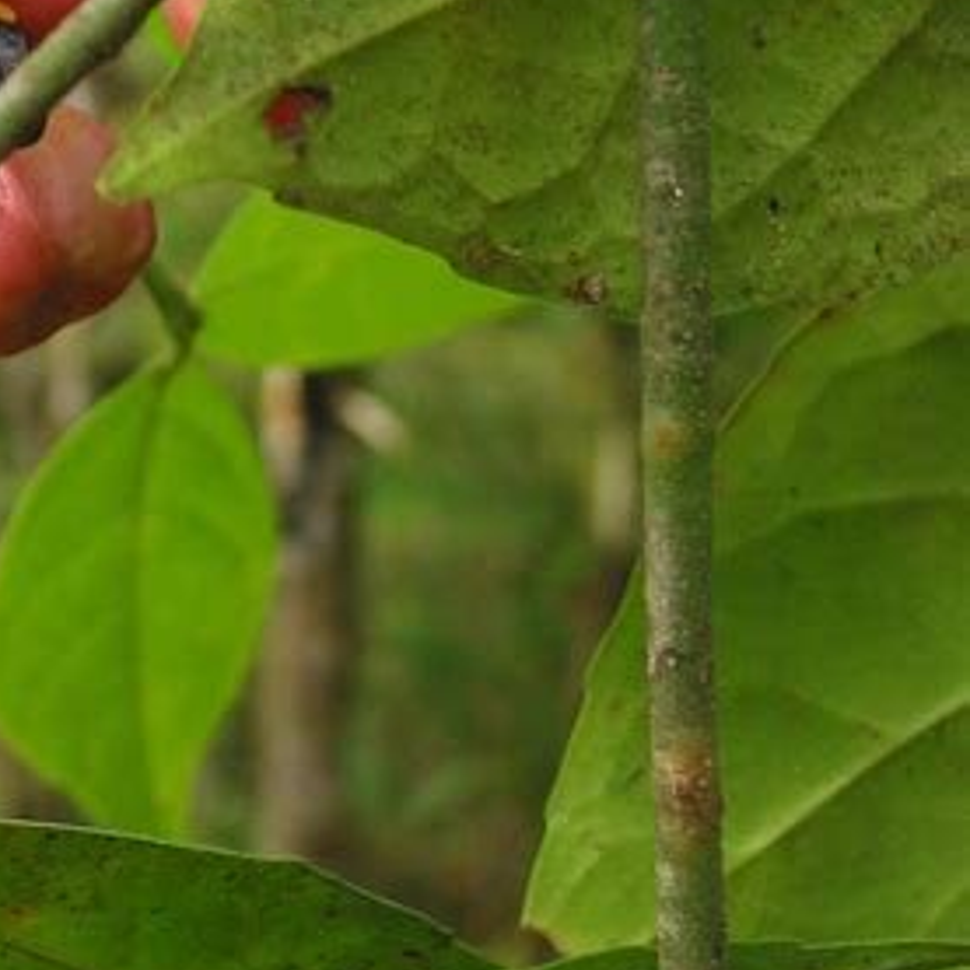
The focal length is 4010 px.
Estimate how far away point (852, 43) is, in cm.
15.7
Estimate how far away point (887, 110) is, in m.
0.157
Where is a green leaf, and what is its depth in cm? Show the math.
Location: (131, 597)
Edge pixels: (85, 810), (183, 362)
Size in the image = √((183 − 85)² + (810 − 362)²) = 459 px
Real size ≈ 2.7 cm
Depth = focal length × real size ÷ size in the image = 4010 × 2.7 ÷ 459 = 23.6 cm
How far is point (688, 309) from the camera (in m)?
0.142
